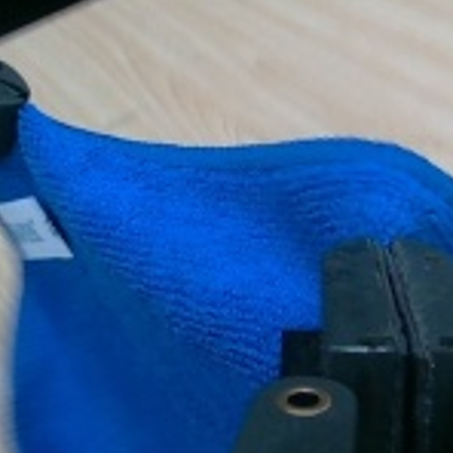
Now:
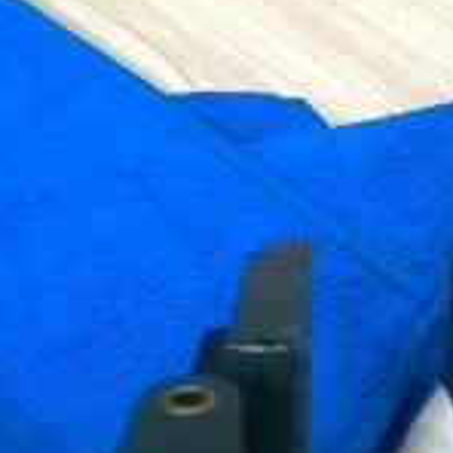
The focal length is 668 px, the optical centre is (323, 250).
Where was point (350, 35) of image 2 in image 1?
out of view
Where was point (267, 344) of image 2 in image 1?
on the gripper
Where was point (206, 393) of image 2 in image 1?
on the gripper
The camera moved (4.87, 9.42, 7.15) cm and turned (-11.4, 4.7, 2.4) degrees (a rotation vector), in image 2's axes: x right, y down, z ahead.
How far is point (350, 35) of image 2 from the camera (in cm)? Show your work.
Match in image 1: out of view, so can't triangulate
Depth by eye ≈ 19.7 cm
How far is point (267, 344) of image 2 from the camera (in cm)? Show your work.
Match in image 1: it moves with the camera, so can't triangulate
Depth by eye ≈ 7.4 cm
